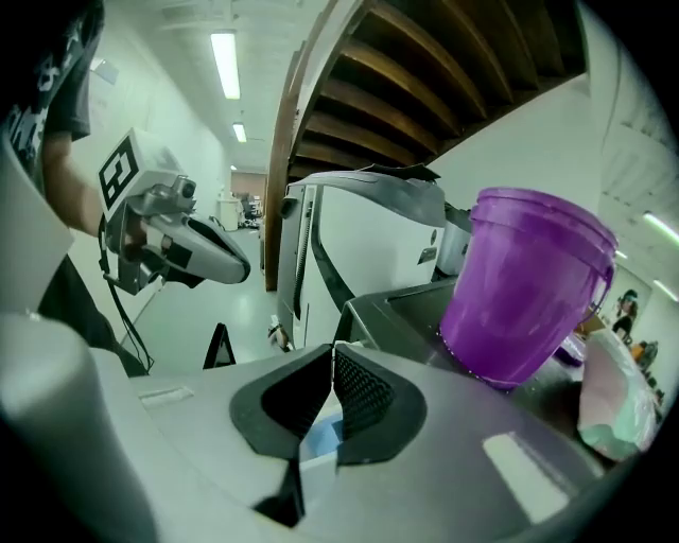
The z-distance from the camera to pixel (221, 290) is 146.5 cm.
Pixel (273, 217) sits 131.2 cm from the camera.
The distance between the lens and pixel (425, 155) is 123.9 cm.
